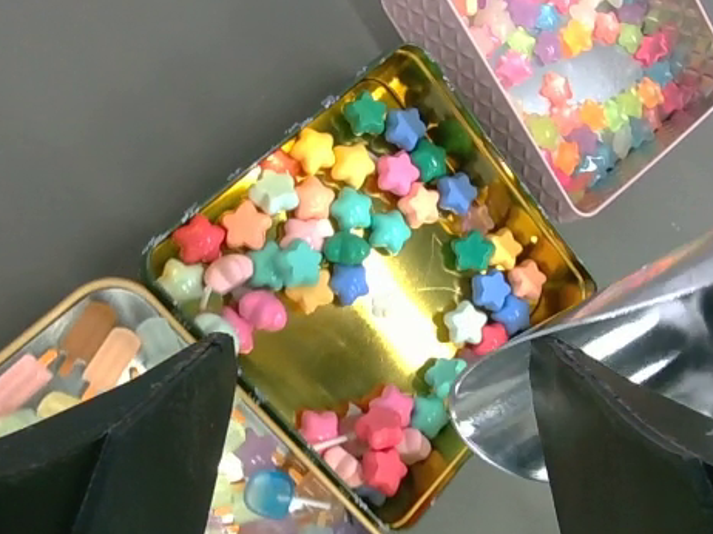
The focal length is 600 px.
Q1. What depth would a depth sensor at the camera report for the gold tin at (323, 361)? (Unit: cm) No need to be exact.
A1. 30

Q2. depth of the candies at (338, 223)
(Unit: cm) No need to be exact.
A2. 31

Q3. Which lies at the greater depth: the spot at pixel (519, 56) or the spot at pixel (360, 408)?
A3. spot at pixel (519, 56)

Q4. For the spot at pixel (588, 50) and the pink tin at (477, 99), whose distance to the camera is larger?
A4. spot at pixel (588, 50)

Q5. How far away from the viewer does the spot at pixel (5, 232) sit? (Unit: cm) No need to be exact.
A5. 27

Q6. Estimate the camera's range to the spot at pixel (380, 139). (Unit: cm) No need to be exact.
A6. 32

